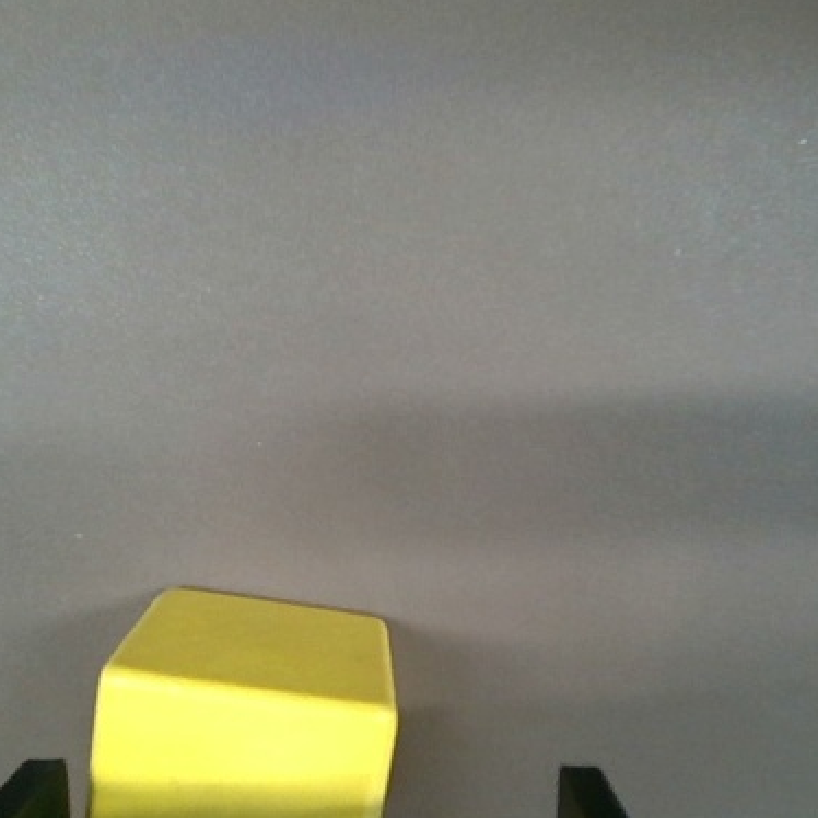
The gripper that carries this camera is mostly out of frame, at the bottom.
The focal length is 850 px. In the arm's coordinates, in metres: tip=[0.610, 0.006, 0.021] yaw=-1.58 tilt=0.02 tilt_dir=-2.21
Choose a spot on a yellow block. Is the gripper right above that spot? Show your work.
Yellow block: pixel (246, 792)
Spot straight below the gripper: (321, 788)
Error right in the image ≈ -0.012 m
Error up in the image ≈ 0.009 m
Image right, in the arm's axes = (cos(yaw), sin(yaw)) = (cos(-1.58), sin(-1.58)) = (-0.009, -1.000)
Image up, in the arm's axes = (-sin(yaw), cos(yaw)) = (1.000, -0.009)
Move = error right × image right + error up × image up = -0.012 × (-0.009, -1.000) + 0.009 × (1.000, -0.009) = (0.009, 0.012) m
New position = tip + move = (0.610, 0.006) + (0.009, 0.012) = (0.619, 0.018) m
Distance to move = √(0.009² + 0.012²) = 0.015 m
Lined up (within 0.02 m)? 0.015 < 0.02, so yes
